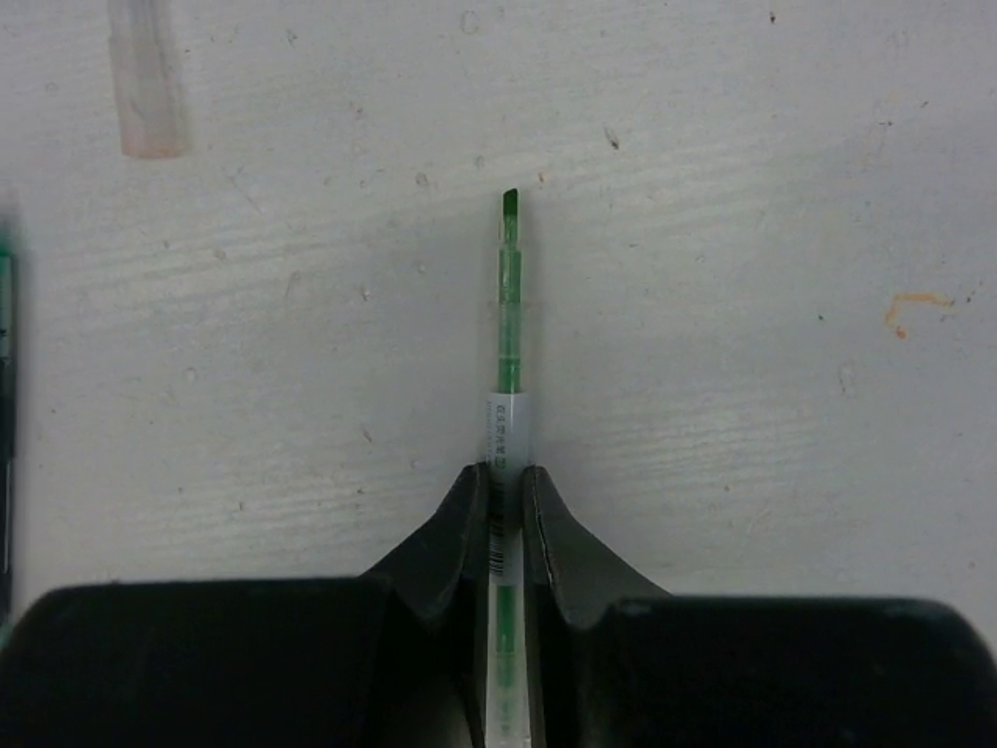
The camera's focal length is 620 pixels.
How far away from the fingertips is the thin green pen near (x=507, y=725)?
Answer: roughly 3.1 inches
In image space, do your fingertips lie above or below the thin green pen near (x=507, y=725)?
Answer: above
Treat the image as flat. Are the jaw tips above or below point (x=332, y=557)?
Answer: above
